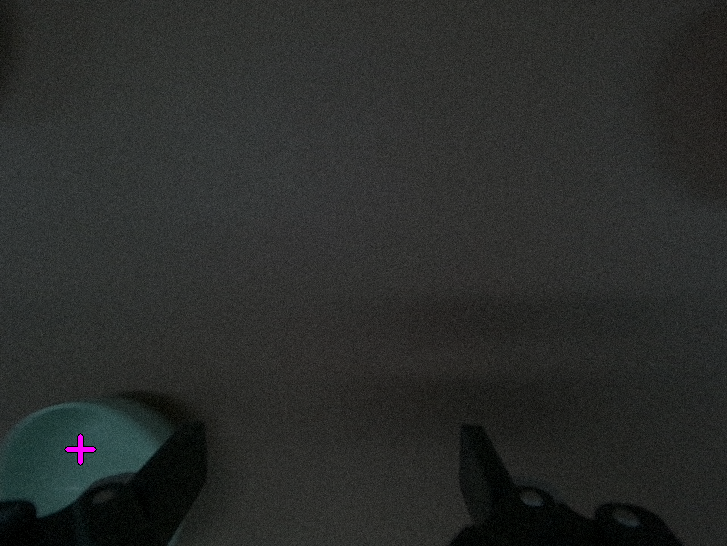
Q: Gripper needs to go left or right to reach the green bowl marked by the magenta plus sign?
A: Left.
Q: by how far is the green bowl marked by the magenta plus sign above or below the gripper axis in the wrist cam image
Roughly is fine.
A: Down: 9 centimeters.
